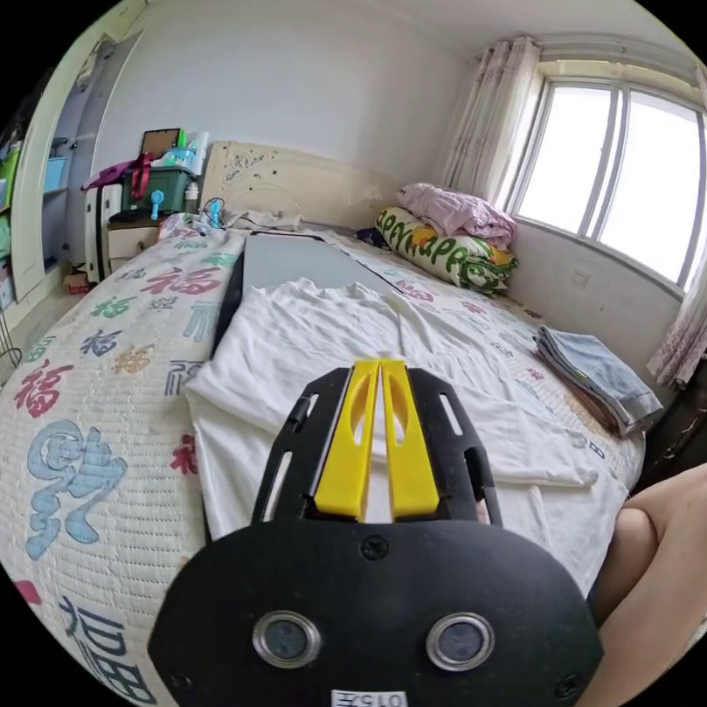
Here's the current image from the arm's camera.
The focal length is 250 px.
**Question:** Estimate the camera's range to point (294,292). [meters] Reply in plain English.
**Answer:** Its depth is about 0.65 meters.

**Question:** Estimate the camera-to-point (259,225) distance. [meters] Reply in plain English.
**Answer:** About 1.77 meters.

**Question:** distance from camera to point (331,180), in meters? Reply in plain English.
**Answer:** Roughly 2.17 meters from the viewpoint.

